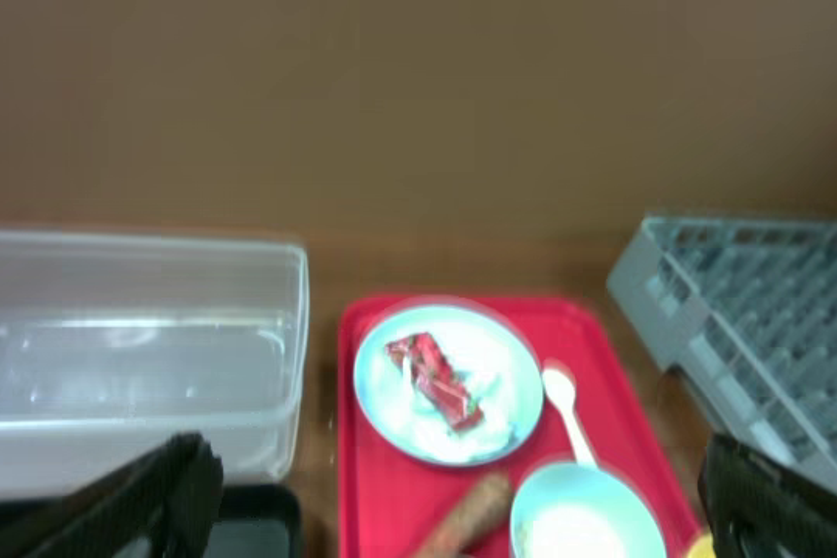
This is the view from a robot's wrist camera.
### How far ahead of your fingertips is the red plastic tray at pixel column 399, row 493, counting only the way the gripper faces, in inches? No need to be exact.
9 inches

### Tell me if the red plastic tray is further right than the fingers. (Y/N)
N

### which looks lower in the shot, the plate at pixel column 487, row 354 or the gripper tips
the gripper tips

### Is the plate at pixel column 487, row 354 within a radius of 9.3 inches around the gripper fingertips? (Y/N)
N

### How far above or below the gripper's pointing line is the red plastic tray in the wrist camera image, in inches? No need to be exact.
down: 10 inches

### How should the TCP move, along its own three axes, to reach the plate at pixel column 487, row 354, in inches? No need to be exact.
right: 1 inch, then down: 9 inches, then forward: 15 inches

